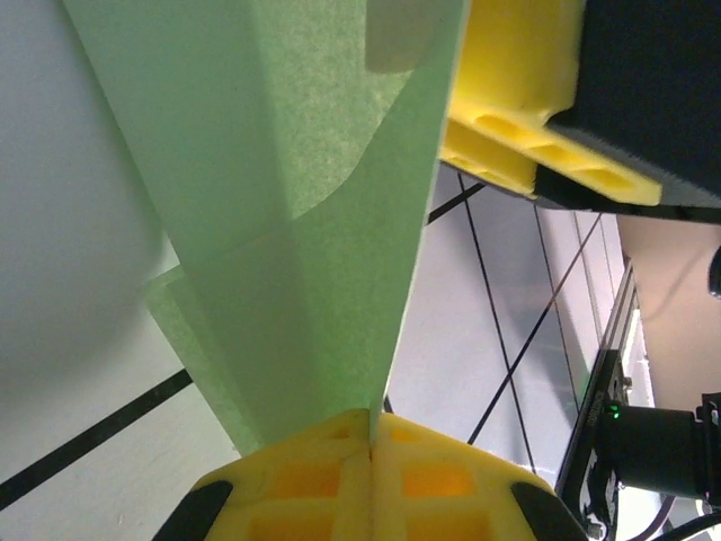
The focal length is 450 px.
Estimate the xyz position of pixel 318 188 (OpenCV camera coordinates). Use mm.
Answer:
(-9, -18, 98)

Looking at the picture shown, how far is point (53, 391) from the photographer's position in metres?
0.080

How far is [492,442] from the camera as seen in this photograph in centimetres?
21.8

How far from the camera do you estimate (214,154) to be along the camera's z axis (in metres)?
0.097

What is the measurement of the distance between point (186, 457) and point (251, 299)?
38mm

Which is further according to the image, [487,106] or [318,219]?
[318,219]

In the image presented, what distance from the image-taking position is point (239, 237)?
10.0cm

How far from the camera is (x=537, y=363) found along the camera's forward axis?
0.909ft

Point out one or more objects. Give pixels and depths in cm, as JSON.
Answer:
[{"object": "paper", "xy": [294, 215], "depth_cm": 9.9}]

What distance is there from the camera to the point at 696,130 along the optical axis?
6.8cm

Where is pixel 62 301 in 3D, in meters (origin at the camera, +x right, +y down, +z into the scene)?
(-0.055, 0.005, 0.083)

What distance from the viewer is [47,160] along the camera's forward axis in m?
0.082

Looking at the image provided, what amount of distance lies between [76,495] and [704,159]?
123 millimetres

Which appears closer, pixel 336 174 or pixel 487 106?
pixel 487 106

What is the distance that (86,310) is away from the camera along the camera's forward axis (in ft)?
0.280

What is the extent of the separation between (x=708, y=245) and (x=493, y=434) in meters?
0.499

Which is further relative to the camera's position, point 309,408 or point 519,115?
point 309,408

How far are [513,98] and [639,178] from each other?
0.092ft
